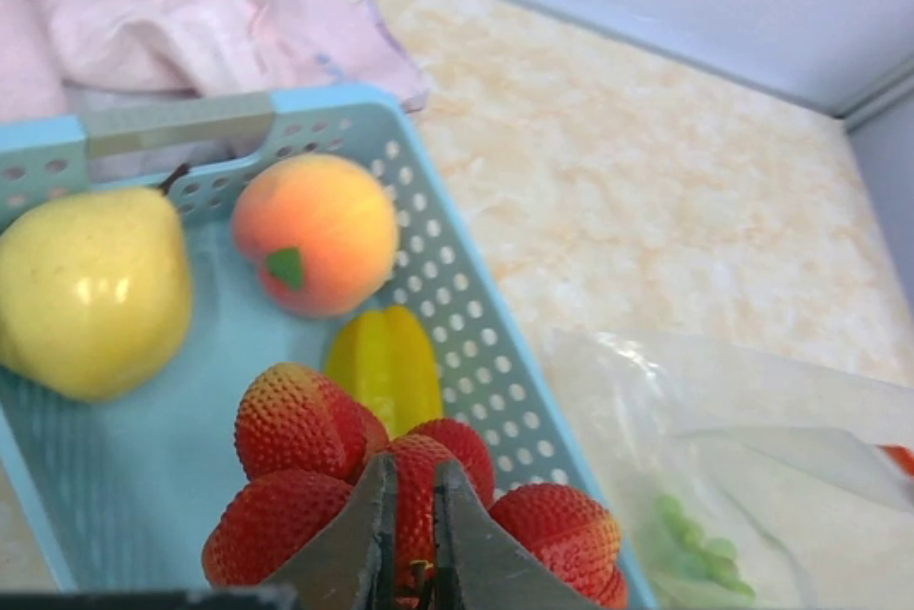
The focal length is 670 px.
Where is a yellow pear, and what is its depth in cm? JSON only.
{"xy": [89, 293], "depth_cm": 23.9}
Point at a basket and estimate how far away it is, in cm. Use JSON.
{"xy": [124, 484], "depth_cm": 28.9}
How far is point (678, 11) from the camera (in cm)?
61.4
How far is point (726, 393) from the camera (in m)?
0.505
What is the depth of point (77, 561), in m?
0.272
